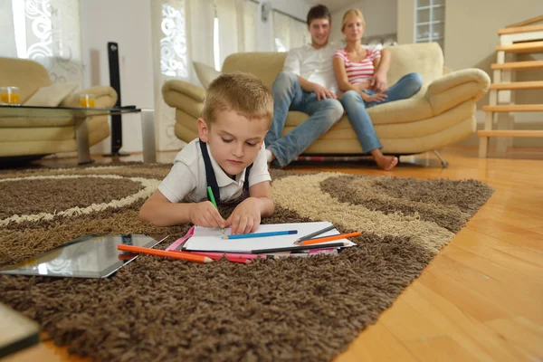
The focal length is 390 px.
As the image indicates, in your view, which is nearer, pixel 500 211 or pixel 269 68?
pixel 500 211

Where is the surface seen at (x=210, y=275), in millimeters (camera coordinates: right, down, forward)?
(-95, 147, 603)

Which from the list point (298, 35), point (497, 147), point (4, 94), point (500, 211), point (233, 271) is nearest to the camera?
point (233, 271)

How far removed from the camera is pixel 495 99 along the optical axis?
3.08 meters

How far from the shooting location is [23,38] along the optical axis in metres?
3.07

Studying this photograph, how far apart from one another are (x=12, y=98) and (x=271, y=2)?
4066mm

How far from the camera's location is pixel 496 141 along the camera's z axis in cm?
378

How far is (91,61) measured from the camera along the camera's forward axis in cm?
357

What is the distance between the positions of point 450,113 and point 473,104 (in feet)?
0.45

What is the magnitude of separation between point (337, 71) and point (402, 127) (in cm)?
55

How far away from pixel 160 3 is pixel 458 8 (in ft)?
9.91

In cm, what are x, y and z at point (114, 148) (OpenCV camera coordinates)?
(-147, -30, 361)

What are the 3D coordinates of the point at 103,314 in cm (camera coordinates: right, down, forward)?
(-21, 17, 48)

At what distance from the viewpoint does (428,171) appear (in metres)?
2.13

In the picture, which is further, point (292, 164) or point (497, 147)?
point (497, 147)

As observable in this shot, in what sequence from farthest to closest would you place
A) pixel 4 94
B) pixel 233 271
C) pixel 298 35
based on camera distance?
pixel 298 35 > pixel 4 94 > pixel 233 271

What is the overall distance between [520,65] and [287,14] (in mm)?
3688

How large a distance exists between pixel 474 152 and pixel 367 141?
1.78m

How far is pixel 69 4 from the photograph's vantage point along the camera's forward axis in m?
3.27

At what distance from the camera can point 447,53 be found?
4031mm

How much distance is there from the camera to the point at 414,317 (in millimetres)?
517

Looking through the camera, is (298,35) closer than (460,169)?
No

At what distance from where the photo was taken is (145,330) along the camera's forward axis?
440 millimetres
